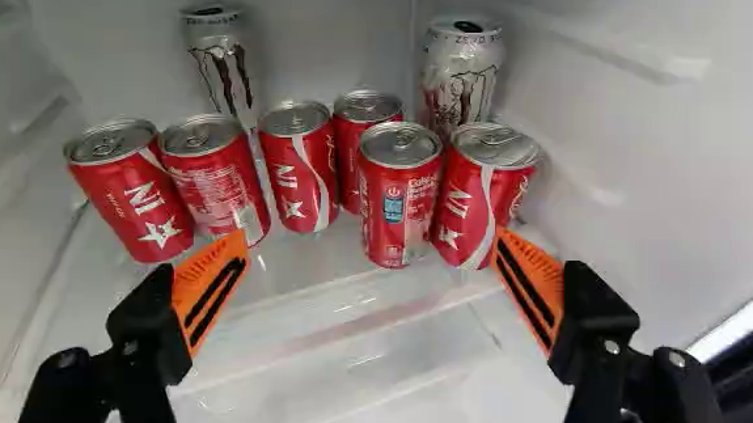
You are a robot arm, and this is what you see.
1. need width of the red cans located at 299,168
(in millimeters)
~51 mm
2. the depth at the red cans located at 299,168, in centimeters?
~23.2 cm
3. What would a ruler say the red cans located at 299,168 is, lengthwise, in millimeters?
~110 mm
